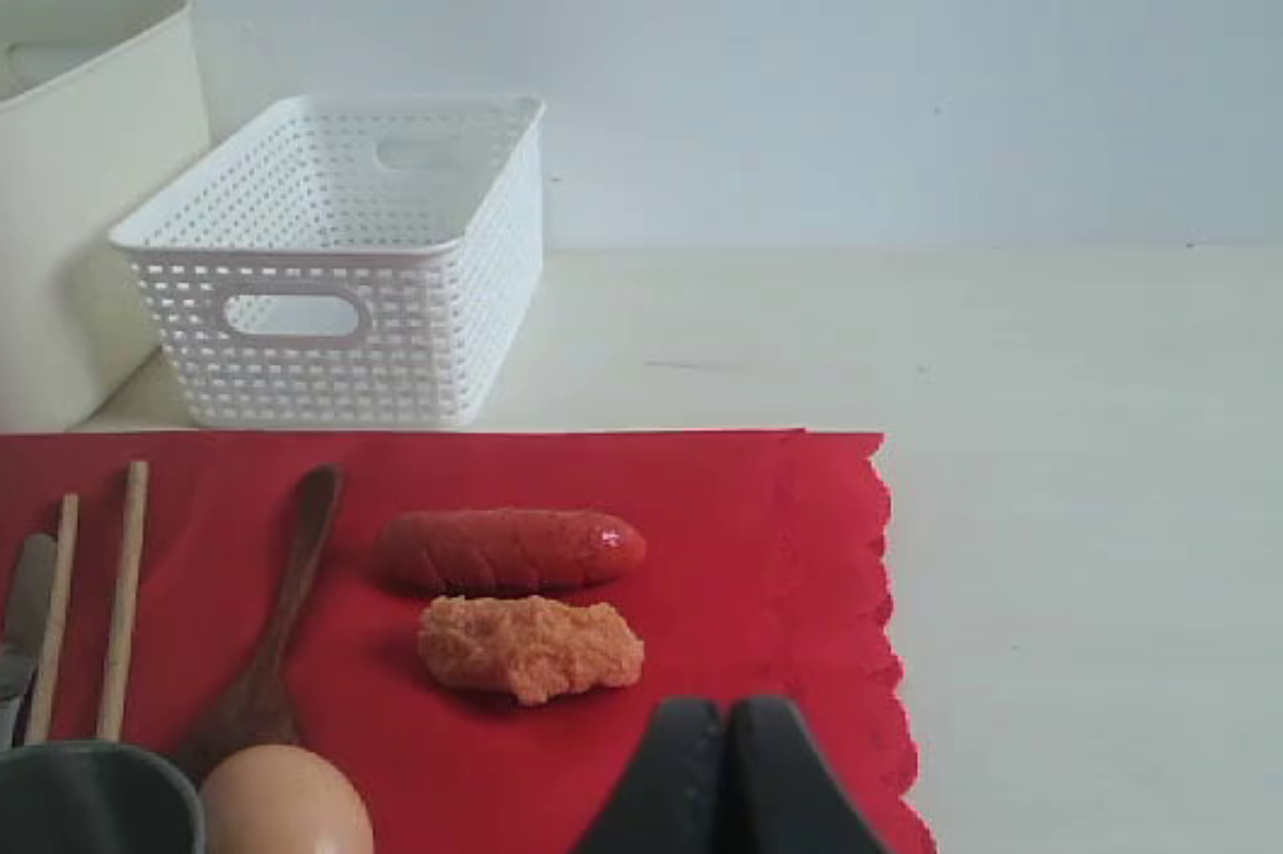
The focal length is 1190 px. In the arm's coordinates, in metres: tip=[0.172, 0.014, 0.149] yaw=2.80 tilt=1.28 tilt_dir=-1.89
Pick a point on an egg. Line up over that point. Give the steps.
Egg: at (282, 840)
Spot straight below the gripper: below the image
Offset right in the image ≈ -0.111 m
Offset up in the image ≈ 0.101 m
Image right, in the arm's axes = (cos(yaw), sin(yaw)) = (cos(2.80), sin(2.80)) = (-0.942, 0.335)
Image up, in the arm's axes = (-sin(yaw), cos(yaw)) = (-0.335, -0.942)
Move = offset right × image right + offset up × image up = -0.111 × (-0.942, 0.335) + 0.101 × (-0.335, -0.942) = (0.071, -0.132) m
New position = tip + move = (0.172, 0.014) + (0.071, -0.132) = (0.243, -0.118) m
Length of the move = √(0.071² + (-0.132)²) = 0.150 m
Lined up already (within 0.02 m)? 0.150 ≥ 0.02, so no
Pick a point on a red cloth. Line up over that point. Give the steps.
Red cloth: at (746, 504)
Spot straight below the gripper: below the image
Offset right in the image ≈ 0.004 m
Offset up in the image ≈ 0.274 m
Image right, in the arm's axes = (cos(yaw), sin(yaw)) = (cos(2.80), sin(2.80)) = (-0.942, 0.335)
Image up, in the arm's axes = (-sin(yaw), cos(yaw)) = (-0.335, -0.942)
Move = offset right × image right + offset up × image up = 0.004 × (-0.942, 0.335) + 0.274 × (-0.335, -0.942) = (-0.096, -0.257) m
New position = tip + move = (0.172, 0.014) + (-0.096, -0.257) = (0.076, -0.243) m
Length of the move = √((-0.096)² + (-0.257)²) = 0.274 m
Lined up already (within 0.02 m)? 0.274 ≥ 0.02, so no
